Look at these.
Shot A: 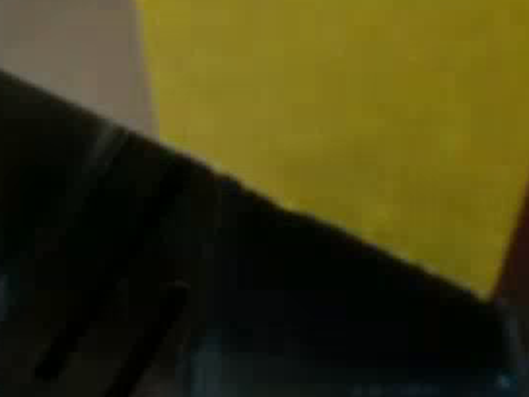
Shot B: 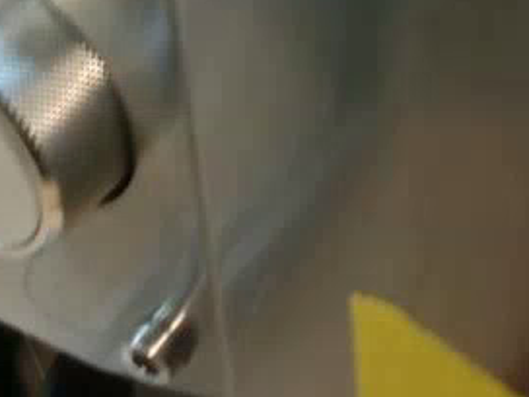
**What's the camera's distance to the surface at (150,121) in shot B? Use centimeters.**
15.4 cm

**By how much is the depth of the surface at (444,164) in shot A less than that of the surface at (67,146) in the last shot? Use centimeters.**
7.6 cm

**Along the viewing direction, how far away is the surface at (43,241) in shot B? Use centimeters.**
16.3 cm

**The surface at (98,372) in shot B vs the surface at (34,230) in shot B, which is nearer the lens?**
the surface at (34,230) in shot B

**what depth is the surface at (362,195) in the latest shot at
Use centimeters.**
14.0 cm

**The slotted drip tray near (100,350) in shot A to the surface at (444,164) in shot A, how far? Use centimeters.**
19.6 cm

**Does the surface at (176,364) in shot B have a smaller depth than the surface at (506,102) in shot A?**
no

